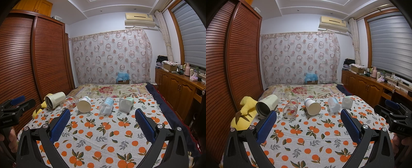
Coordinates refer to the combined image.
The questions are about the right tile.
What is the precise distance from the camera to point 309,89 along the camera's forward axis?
4.668 ft

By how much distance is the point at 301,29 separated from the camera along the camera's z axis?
1802 millimetres

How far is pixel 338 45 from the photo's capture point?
6.652 ft

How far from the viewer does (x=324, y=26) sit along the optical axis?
167.6 centimetres

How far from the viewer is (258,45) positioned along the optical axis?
1.017 metres

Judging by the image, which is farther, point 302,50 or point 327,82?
point 327,82

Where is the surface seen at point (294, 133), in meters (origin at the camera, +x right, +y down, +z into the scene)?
(-0.056, 0.174, 0.266)

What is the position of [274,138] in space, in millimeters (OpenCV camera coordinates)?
(-129, 188, 229)

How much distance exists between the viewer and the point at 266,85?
2.185 meters

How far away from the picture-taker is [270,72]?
2.080 meters

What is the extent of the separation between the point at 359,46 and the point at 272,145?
264.0 cm

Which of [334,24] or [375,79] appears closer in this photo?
[375,79]

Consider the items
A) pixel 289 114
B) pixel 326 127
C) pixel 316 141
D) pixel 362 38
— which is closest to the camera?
pixel 316 141

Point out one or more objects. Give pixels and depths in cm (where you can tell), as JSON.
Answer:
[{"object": "cream tumbler", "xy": [267, 105], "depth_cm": 31.0}, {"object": "yellow plush toy", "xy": [243, 116], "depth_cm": 39.6}, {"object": "clear plastic cup", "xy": [333, 106]}, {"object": "orange-print bedspread", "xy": [309, 135], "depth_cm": 25.6}, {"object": "white paper cup", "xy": [312, 106], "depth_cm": 35.4}, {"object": "square frosted cup", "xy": [347, 103], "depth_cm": 40.1}]

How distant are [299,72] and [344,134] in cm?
210.2

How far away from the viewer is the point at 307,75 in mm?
2243

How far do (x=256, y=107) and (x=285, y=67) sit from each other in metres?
1.950

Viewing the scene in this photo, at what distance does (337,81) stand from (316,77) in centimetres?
69.9
